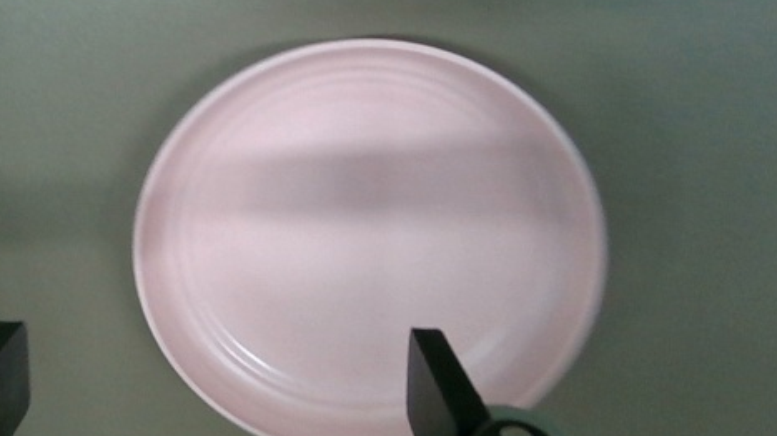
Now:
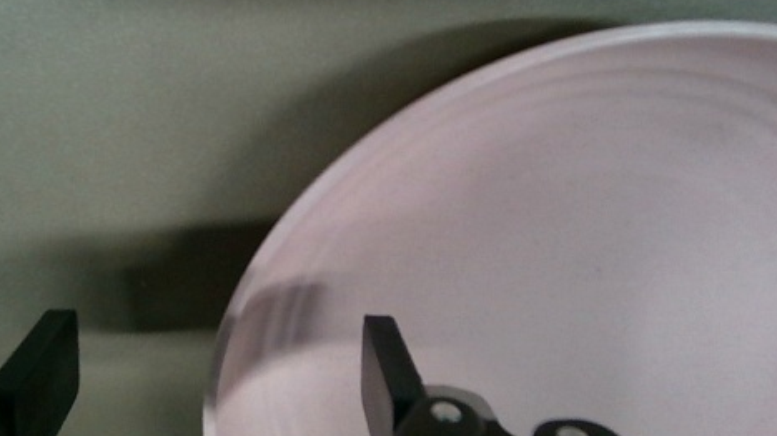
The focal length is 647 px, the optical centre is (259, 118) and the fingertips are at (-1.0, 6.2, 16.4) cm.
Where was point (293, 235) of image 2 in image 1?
[173, 161]
